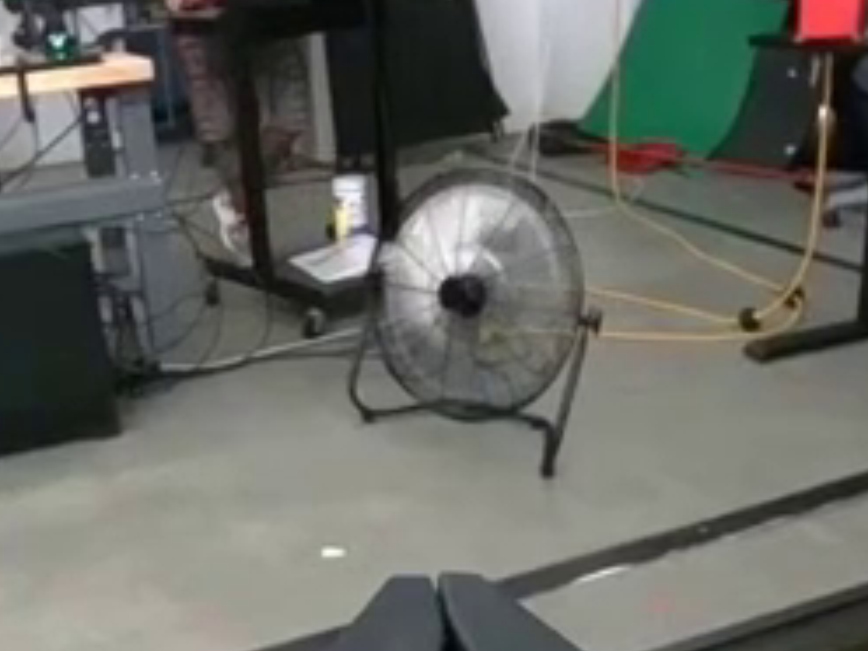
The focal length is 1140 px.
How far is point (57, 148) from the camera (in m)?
3.024
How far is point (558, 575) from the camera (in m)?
1.937
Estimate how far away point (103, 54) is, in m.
2.677
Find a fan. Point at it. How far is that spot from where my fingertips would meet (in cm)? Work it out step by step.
Where the fingertips would meet: pixel (426, 627), depth ~ 11.0 cm
Fan: pixel (477, 323), depth ~ 232.8 cm
Forward = object depth - fingertip depth = 232.8 - 11.0 = 221.8 cm
Right of the fingertips ~ 31.0 cm
Down from the fingertips ~ -23.5 cm
Distance = sqrt(forward**2 + right**2 + down**2) = sqrt(221.8**2 + 31.0**2 + (-23.5)**2) = 225.2 cm
